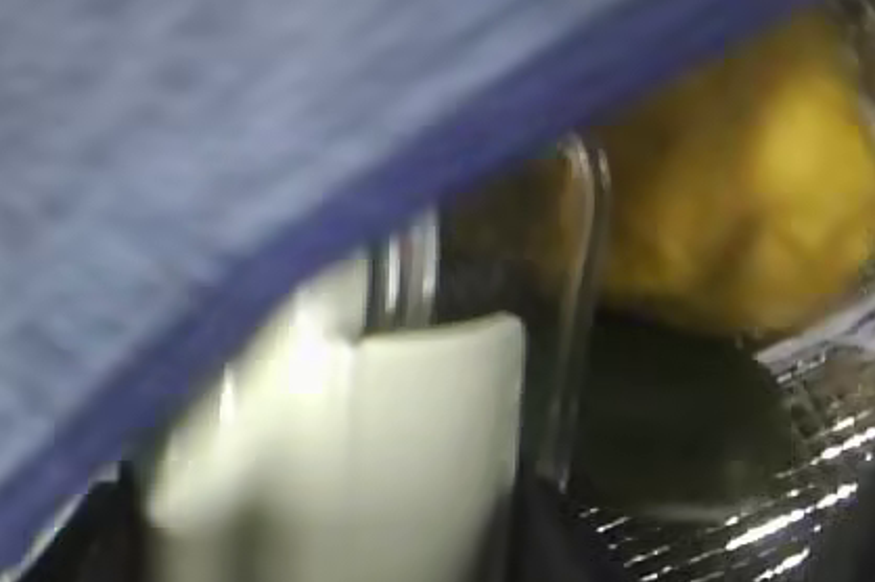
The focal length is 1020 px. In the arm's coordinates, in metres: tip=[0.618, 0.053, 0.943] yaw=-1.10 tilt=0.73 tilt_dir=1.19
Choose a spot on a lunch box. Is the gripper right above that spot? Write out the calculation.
Lunch box: at (323, 570)
Spot straight below the gripper: (317, 537)
Offset right in the image: about 0.013 m
Offset up in the image: about 0.000 m
Image right, in the arm's axes = (cos(yaw), sin(yaw)) = (cos(-1.10), sin(-1.10)) = (0.454, -0.891)
Image up, in the arm's axes = (-sin(yaw), cos(yaw)) = (0.891, 0.454)
Move = offset right * image right + offset up * image up = 0.013 * (0.454, -0.891) + 0.000 * (0.891, 0.454) = (0.006, -0.012) m
New position = tip + move = (0.618, 0.053) + (0.006, -0.012) = (0.624, 0.041) m
Length of the move = sqrt(0.006^2 + (-0.012)^2) = 0.013 m
Lined up (within 0.02 m)? 0.013 < 0.02, so yes
